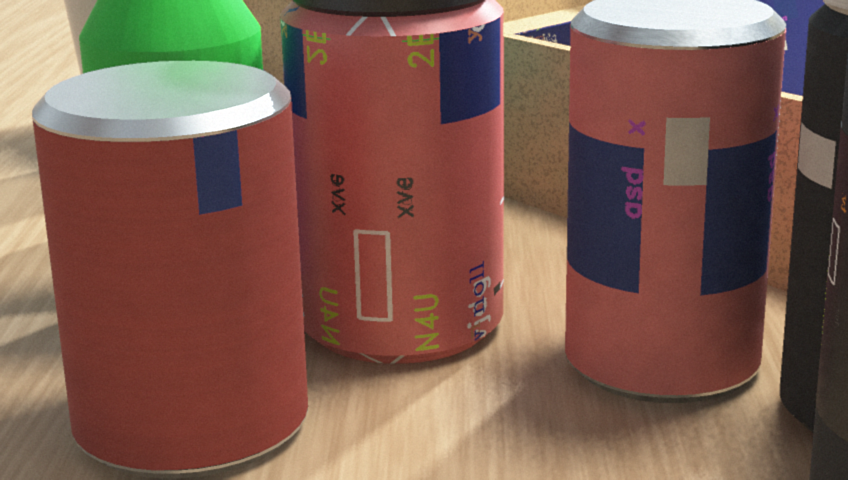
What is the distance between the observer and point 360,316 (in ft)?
1.54

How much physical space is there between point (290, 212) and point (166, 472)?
84mm

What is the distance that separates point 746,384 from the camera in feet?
1.51

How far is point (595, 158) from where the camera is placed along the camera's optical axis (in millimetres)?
430

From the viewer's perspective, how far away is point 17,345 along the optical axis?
50.1 cm

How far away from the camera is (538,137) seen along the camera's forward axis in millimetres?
614

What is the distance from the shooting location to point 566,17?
3.249ft

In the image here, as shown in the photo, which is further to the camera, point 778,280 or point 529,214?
point 529,214

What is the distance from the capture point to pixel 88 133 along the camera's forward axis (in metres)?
0.37

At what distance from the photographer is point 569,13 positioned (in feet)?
3.29

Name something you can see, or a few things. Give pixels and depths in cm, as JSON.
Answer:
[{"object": "can", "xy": [671, 193], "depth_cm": 42.0}]

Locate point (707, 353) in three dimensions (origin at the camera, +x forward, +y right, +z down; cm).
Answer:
(44.0, 9.0, 3.6)

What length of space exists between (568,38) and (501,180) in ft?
0.59

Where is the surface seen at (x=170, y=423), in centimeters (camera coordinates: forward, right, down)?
(40.0, -7.3, 5.3)

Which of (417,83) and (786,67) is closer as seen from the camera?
(417,83)

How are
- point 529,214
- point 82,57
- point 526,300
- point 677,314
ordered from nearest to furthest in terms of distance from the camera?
1. point 677,314
2. point 82,57
3. point 526,300
4. point 529,214

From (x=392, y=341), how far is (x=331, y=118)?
79mm

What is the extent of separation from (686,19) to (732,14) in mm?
16
